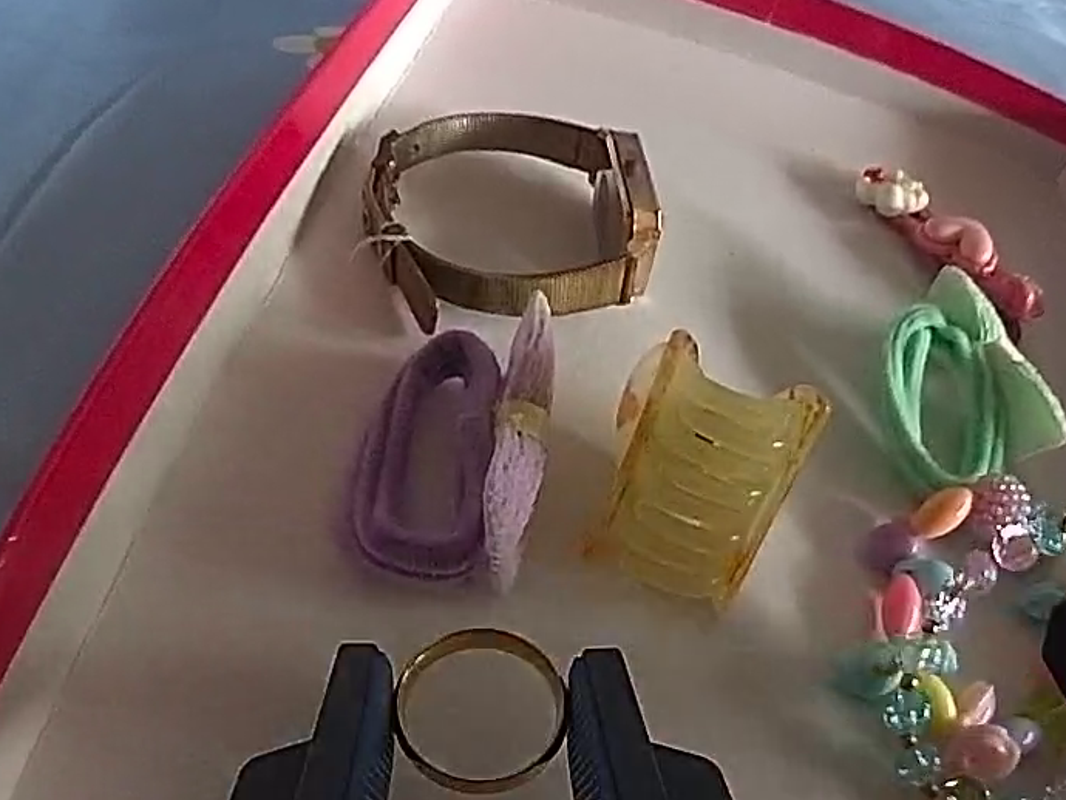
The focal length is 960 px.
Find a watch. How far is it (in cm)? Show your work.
Pixel: (430, 280)
Endpoints: (366, 234), (656, 193)
Span in the image = √((656 - 366)² + (234 - 193)²) = 293 px
Real span ≈ 5.8 cm
Distance from the camera = focal length × real span / span in the image = 960 × 5.8 / 293 = 19.0 cm
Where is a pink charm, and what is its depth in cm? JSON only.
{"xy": [980, 746], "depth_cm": 13.7}
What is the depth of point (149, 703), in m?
0.132
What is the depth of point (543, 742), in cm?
13.5
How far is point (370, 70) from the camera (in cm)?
20.9
